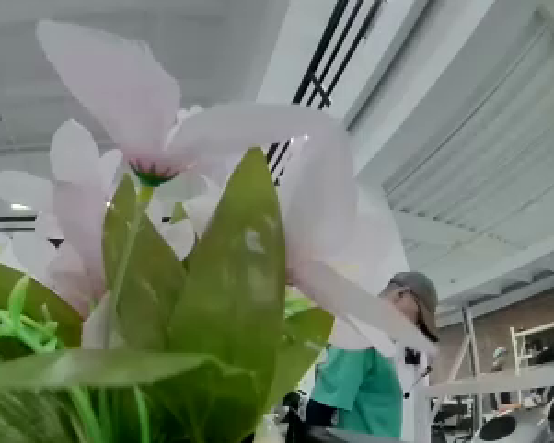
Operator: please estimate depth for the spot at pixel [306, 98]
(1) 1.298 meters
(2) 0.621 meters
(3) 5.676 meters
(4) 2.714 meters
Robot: (4)
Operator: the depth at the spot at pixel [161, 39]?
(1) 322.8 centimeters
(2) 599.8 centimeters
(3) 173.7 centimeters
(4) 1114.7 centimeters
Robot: (1)
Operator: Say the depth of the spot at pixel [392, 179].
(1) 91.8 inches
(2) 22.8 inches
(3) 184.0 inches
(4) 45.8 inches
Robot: (1)
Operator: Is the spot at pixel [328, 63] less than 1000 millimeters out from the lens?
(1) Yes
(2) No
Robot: (2)
